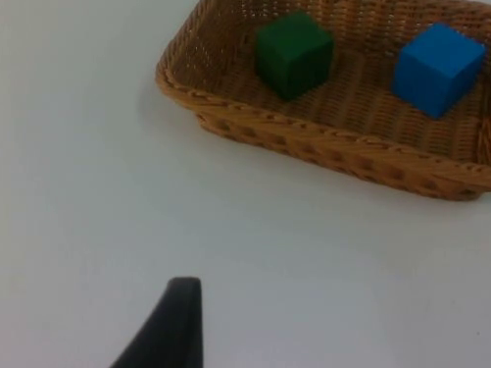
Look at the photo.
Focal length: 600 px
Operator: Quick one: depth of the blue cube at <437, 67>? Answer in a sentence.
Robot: It's 18.9 inches away.
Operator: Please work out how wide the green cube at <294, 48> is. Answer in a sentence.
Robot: My estimate is 2.8 inches.
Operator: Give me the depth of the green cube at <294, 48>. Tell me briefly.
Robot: 19.6 inches or so.
